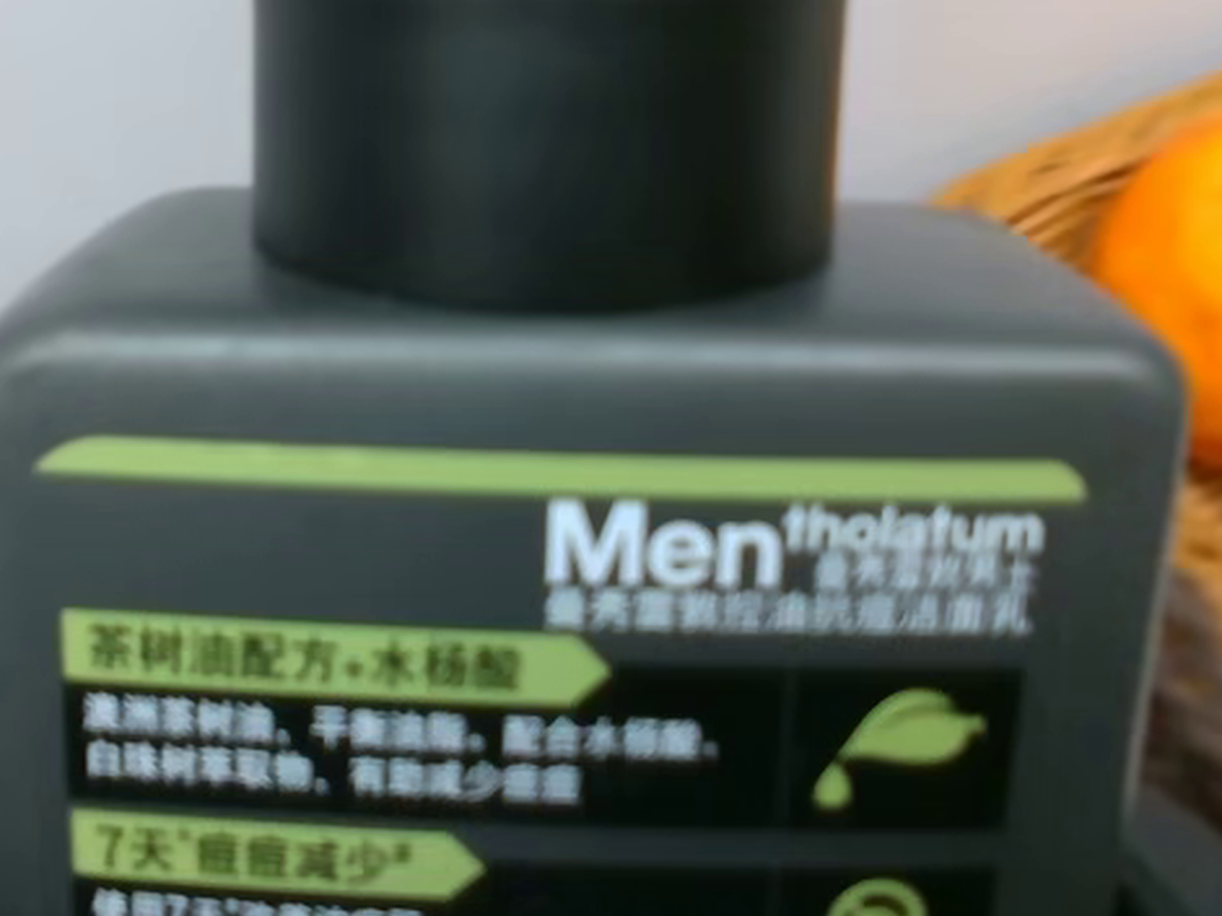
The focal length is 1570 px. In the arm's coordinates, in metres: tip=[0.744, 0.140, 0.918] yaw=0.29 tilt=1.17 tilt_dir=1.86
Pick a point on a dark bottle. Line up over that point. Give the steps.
Dark bottle: pixel (548, 595)
Going straight down, the gripper lands at: (501, 751)
Offset right in the picture: about 0.001 m
Offset up in the picture: about -0.022 m (measured parallel to the ground, though from here the point appears above the landing spot)
Picture right, in the arm's axes = (cos(yaw), sin(yaw)) = (cos(0.29), sin(0.29)) = (0.958, 0.286)
Picture up, in the arm's axes = (-sin(yaw), cos(yaw)) = (-0.286, 0.958)
Move = offset right * picture right + offset up * picture up = 0.001 * (0.958, 0.286) + (-0.022) * (-0.286, 0.958) = (0.007, -0.021) m
Target = tip + move = (0.744, 0.140) + (0.007, -0.021) = (0.751, 0.119) m
Distance to move = sqrt(0.007^2 + (-0.021)^2) = 0.022 m
Lined up to begin with (within 0.02 m)? 0.022 >= 0.02, so no
